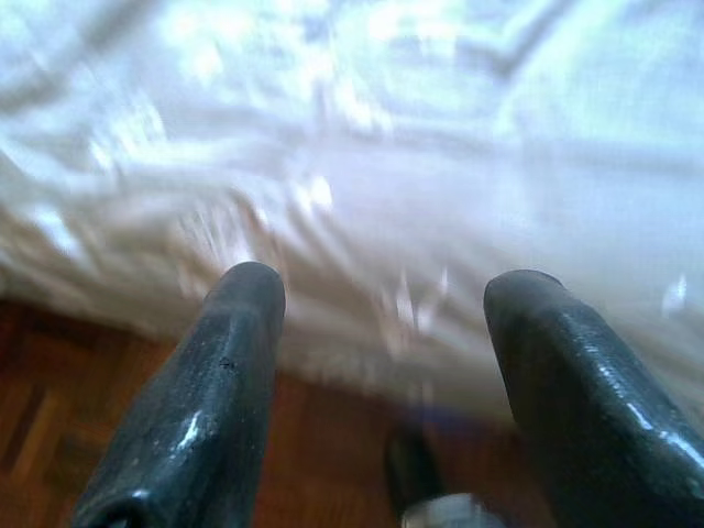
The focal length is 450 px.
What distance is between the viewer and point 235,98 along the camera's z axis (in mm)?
319

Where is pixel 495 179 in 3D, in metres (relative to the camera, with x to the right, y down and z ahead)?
(0.093, -0.057, 0.289)

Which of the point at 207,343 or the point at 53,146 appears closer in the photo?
the point at 207,343

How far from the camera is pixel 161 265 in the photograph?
12.42 inches

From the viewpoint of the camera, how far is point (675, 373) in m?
0.264

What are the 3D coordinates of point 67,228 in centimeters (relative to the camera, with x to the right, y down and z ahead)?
(-20.7, -2.8, 32.0)

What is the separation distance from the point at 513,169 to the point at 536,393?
238 millimetres

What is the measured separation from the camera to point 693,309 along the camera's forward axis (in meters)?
0.259

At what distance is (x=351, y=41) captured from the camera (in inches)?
12.78

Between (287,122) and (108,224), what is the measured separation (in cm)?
14.7

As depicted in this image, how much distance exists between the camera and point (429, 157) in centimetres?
29.7

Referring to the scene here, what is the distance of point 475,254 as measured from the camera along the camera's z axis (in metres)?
0.280

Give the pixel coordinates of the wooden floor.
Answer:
(33, 385)

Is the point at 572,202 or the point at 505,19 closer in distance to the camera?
the point at 572,202

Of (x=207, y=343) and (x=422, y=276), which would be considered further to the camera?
(x=422, y=276)

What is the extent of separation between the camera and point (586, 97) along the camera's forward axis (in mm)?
299

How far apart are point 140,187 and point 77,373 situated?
64.0cm

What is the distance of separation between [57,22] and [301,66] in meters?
0.195
